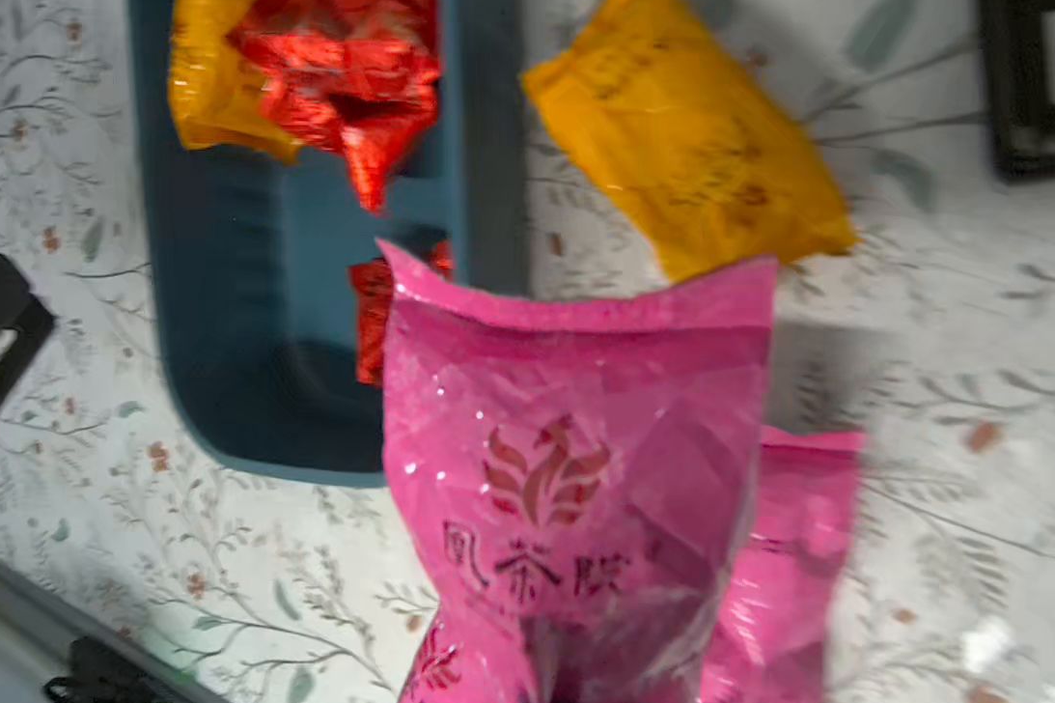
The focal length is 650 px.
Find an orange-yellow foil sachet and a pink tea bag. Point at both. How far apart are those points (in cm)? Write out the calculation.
Orange-yellow foil sachet: pixel (656, 109), depth ≈ 20.3 cm
Pink tea bag: pixel (760, 688), depth ≈ 20.2 cm
Difference in the image plane ≈ 17.2 cm
Depth difference = 20.3 - 20.2 = 0.1 cm
Distance = √(difference in the image plane² + depth difference²) = √(17.2² + 0.1²) = 17.2 cm
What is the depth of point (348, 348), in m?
0.324
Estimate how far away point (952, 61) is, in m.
0.201
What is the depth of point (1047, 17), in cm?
17.3
